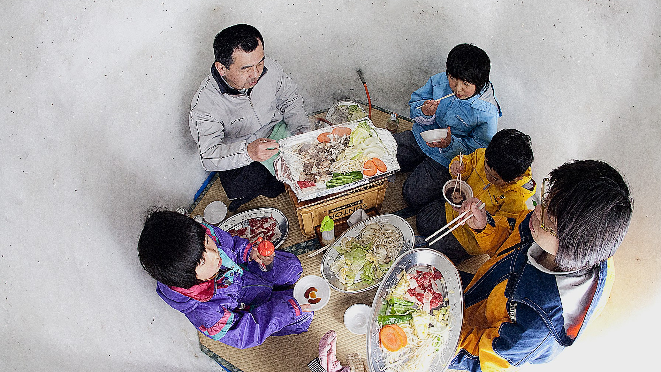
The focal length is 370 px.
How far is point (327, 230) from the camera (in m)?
2.691
